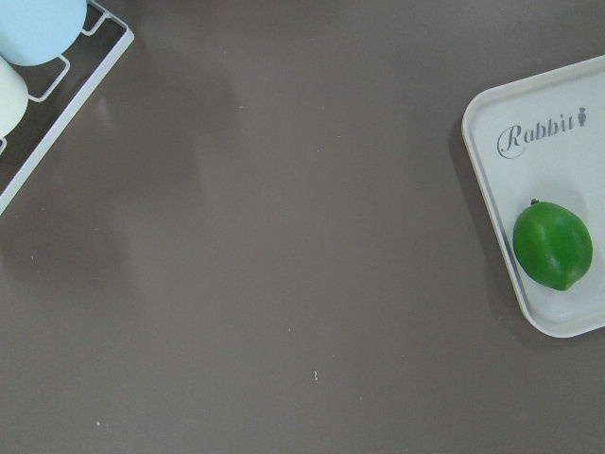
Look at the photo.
[request] If I drew a straight line from the surface at (299, 393) to the surface at (486, 80), how long would it be, in m? Number only.
[reply] 0.320
[request] depth of the surface at (207, 419)
Measure in m. Number only.
[reply] 0.370
[request] Work out how far the surface at (506, 270) is from the surface at (439, 355). Measure in m. Number only.
[reply] 0.093
